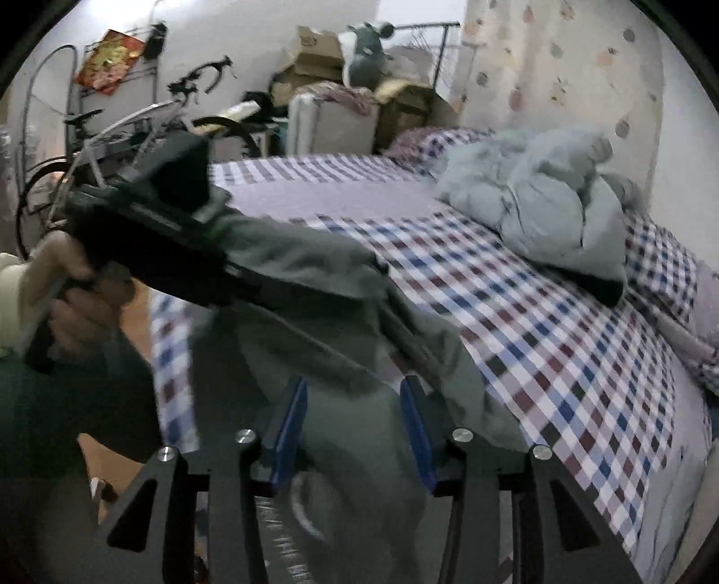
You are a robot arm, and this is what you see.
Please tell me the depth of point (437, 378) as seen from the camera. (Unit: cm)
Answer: About 21.5 centimetres.
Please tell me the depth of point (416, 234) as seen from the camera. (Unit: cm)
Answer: About 47.6 centimetres.
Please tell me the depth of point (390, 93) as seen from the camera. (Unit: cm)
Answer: About 111.8 centimetres.
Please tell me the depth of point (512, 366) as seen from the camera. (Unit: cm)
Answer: About 26.3 centimetres.
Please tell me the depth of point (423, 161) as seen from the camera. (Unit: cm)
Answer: About 89.7 centimetres.
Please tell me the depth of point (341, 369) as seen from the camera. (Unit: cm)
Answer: About 18.4 centimetres.
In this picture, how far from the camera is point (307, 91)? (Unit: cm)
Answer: About 107.9 centimetres.
